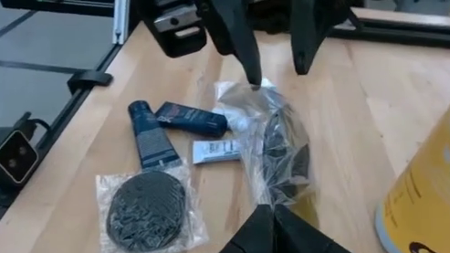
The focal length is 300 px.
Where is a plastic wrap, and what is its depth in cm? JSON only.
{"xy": [169, 236], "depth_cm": 27.9}
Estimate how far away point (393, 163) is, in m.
0.377
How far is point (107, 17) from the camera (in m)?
0.608
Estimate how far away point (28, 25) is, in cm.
230.9
